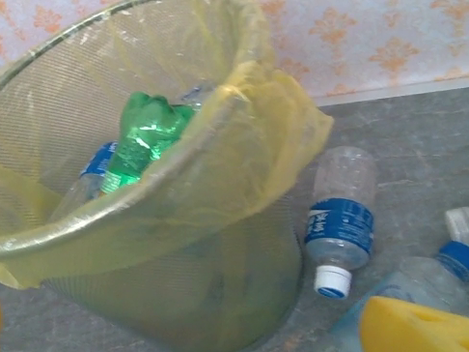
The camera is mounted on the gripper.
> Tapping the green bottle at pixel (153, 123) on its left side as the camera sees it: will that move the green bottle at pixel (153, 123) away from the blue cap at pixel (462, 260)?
no
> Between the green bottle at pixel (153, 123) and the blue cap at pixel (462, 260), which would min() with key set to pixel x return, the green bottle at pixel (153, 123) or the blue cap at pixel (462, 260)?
the green bottle
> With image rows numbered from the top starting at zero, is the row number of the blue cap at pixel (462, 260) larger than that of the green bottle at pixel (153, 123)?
yes
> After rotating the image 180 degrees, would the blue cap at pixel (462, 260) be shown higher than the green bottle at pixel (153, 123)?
yes
